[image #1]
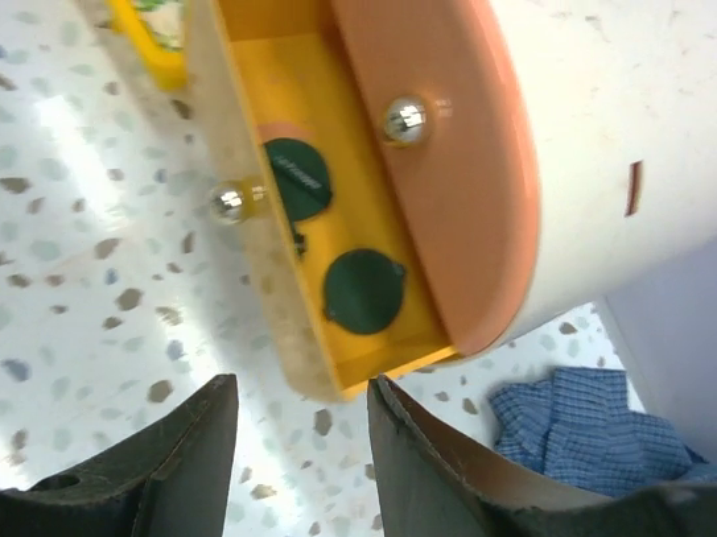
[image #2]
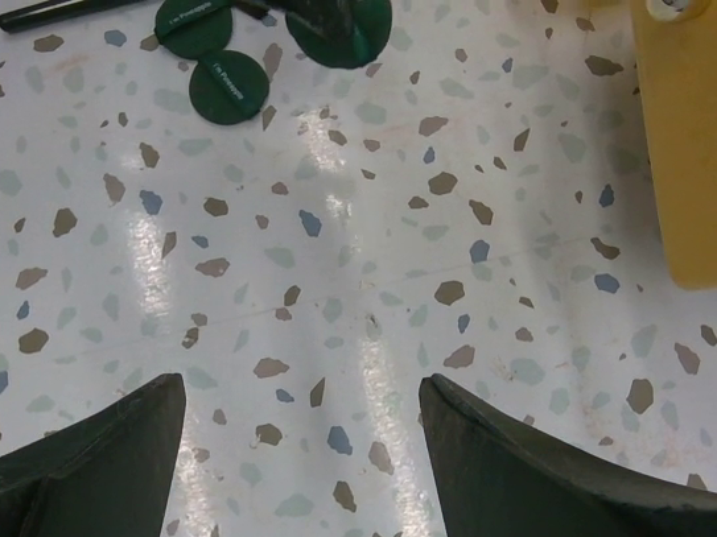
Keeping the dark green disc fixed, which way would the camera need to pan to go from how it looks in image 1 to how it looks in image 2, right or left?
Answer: right
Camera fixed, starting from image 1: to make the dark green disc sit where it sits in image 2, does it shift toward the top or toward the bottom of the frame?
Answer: toward the top
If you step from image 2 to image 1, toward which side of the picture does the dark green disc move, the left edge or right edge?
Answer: right edge
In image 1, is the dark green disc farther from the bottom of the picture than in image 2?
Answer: no
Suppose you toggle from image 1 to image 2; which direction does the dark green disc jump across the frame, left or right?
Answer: left
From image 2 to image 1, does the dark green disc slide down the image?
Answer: yes
